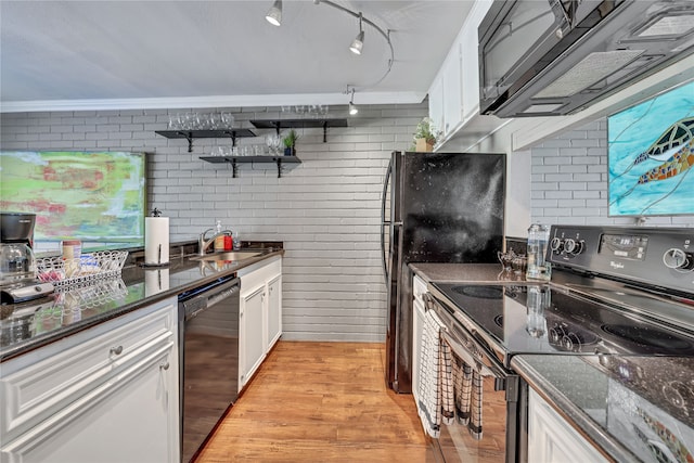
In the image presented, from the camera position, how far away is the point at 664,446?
396 mm

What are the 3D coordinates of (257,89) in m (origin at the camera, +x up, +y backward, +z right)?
(1.37, -3.12, -0.86)

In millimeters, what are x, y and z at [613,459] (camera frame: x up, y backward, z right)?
(-290, -413, 340)

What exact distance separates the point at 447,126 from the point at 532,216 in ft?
2.98

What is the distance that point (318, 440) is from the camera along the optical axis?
178 centimetres

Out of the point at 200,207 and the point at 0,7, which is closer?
the point at 0,7

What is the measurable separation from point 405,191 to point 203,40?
1.78 m

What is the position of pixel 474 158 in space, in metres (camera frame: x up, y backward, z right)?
(0.50, -2.21, 0.87)

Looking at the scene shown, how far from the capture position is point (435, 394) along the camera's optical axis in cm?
122

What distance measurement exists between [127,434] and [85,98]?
11.9ft

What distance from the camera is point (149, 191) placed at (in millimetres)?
3418

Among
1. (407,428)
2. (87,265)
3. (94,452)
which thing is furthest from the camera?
(407,428)

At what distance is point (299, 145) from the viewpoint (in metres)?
3.30

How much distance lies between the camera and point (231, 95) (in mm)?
3279

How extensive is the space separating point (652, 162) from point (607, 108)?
0.90 feet

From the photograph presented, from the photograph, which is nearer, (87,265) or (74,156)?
(87,265)

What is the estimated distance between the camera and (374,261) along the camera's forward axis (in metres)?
3.27

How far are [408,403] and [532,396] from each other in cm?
167

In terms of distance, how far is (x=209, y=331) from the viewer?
5.42 ft

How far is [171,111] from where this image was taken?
3.39 meters

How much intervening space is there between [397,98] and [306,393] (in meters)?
2.75

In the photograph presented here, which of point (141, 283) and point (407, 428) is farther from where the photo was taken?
point (407, 428)

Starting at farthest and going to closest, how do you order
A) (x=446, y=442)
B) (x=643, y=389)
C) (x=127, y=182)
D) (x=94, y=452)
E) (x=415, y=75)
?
1. (x=127, y=182)
2. (x=415, y=75)
3. (x=446, y=442)
4. (x=94, y=452)
5. (x=643, y=389)
